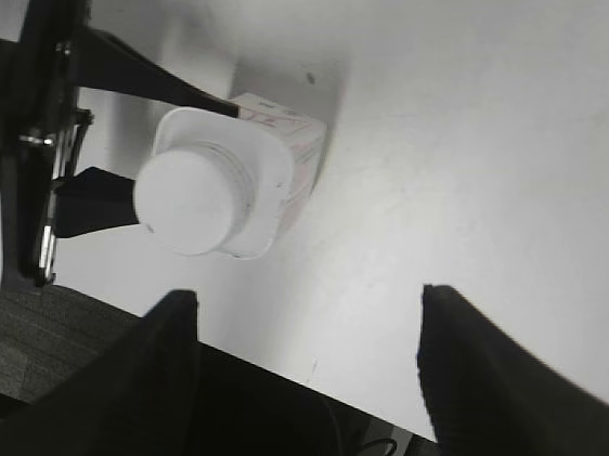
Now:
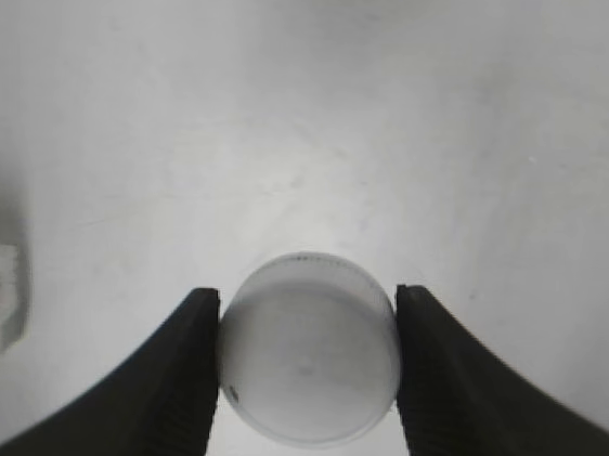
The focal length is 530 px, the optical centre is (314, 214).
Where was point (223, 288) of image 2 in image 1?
[493, 204]
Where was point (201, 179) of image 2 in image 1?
[511, 94]
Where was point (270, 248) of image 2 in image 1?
[554, 175]
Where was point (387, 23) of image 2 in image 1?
out of view
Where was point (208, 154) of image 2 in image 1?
[527, 72]
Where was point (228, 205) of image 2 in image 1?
[528, 124]
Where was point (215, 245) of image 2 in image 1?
[500, 160]
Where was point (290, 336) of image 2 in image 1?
out of view
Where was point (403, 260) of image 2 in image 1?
out of view
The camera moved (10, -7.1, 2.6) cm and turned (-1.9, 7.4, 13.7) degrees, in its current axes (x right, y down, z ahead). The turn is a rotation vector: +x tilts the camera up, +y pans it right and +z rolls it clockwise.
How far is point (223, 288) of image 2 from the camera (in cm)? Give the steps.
Same point in image 1: (493, 204)
Lens distortion: small
Corrected for the turn = (493, 204) rotated by (1.9, -7.4, -13.7) degrees = (411, 154)
Parallax in x = 411 − 223 = 188 px
Pixels from centre = 411 − 314 = 97 px
Depth = (focal length × move right − pixels from centre × move ahead) / parallax = (530 × 10 − 97 × 2.6) / 188 = (5300 − 252.2) / 188 = 5047.8 / 188 = 26.9 cm
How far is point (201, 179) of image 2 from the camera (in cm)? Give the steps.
Same point in image 1: (511, 94)
Lens distortion: small
Corrected for the turn = (511, 94) rotated by (1.9, -7.4, -13.7) degrees = (404, 46)
Parallax in x = 404 − 201 = 203 px
Pixels from centre = 404 − 314 = 90 px
Depth = (focal length × move right − pixels from centre × move ahead) / parallax = (530 × 10 − 90 × 2.6) / 203 = (5300 − 234) / 203 = 5066 / 203 = 25.0 cm
